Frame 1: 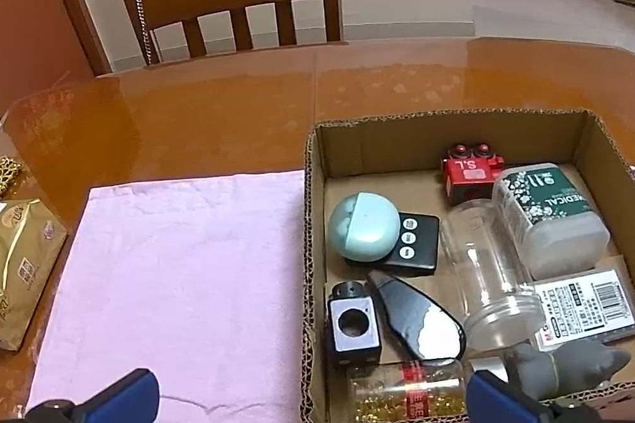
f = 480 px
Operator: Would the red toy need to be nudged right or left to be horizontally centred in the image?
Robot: Left
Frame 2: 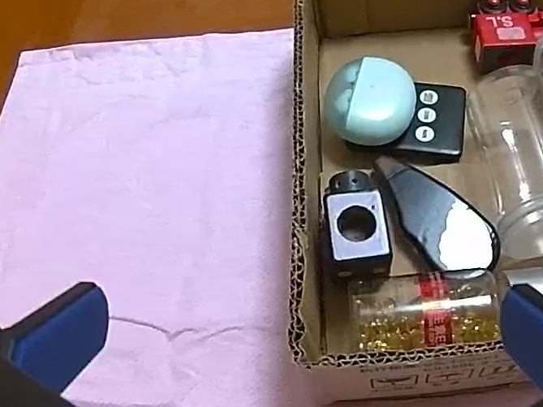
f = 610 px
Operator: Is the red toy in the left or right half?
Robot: Right
